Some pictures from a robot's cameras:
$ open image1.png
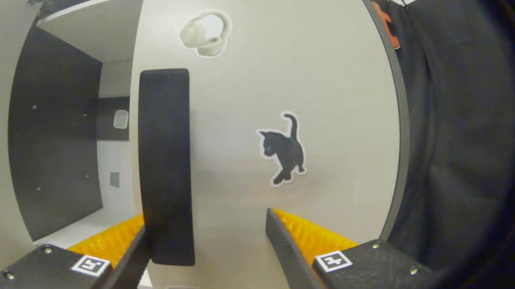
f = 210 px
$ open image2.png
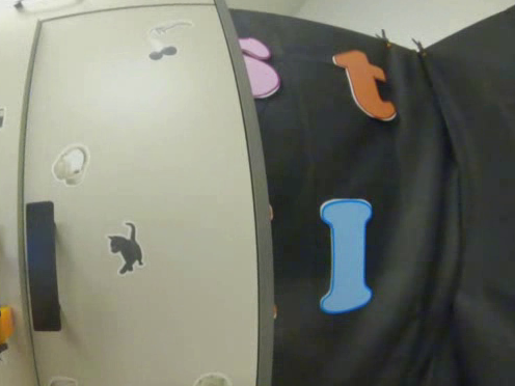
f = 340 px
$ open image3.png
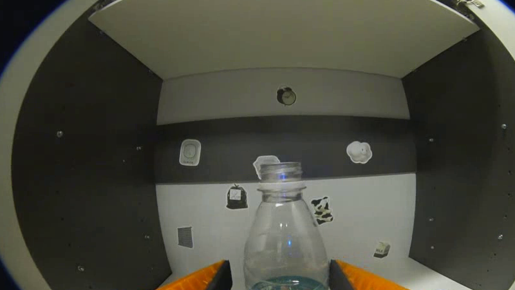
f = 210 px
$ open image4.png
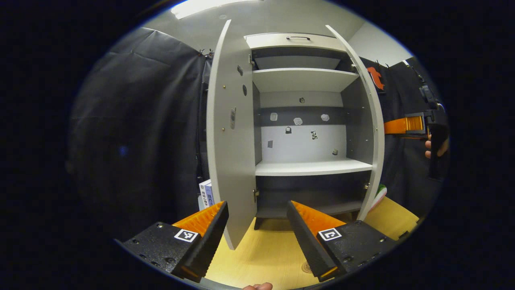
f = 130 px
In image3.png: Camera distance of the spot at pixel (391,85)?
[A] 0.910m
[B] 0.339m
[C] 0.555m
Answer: B
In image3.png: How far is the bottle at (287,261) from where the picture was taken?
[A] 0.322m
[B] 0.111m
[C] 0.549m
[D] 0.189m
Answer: B
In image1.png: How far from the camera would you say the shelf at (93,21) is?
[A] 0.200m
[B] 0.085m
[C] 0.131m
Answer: A
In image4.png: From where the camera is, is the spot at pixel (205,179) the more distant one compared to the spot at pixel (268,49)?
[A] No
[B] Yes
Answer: B
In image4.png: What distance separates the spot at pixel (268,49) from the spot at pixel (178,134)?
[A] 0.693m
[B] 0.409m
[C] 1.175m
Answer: A
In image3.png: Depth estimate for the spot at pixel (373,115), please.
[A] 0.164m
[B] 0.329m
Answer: B
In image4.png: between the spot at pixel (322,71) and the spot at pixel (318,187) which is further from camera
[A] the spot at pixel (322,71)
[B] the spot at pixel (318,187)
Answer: B
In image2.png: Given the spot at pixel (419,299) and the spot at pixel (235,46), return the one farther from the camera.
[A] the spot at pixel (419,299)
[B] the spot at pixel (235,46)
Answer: A
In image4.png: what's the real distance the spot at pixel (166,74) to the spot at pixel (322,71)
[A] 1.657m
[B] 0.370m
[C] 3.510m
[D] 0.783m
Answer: D
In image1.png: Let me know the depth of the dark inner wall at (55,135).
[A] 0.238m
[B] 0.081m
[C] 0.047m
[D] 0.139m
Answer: A
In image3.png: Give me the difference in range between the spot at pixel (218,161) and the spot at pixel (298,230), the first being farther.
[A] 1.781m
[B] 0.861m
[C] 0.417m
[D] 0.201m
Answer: D
